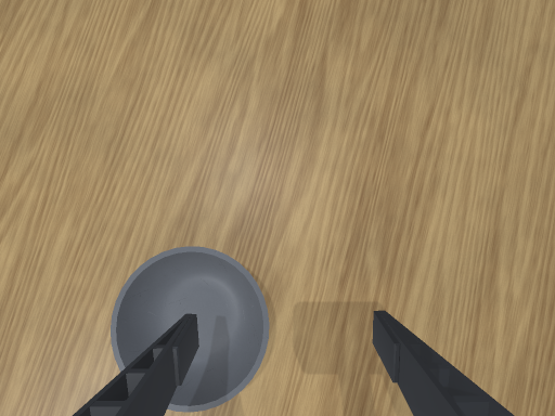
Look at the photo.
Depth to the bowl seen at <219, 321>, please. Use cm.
15.9 centimetres
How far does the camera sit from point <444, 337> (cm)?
15.9 centimetres
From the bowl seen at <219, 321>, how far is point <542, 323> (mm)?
190 millimetres
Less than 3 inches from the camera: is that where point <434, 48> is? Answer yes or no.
No
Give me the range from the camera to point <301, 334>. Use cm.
16.1 centimetres
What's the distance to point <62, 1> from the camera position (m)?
0.186 metres
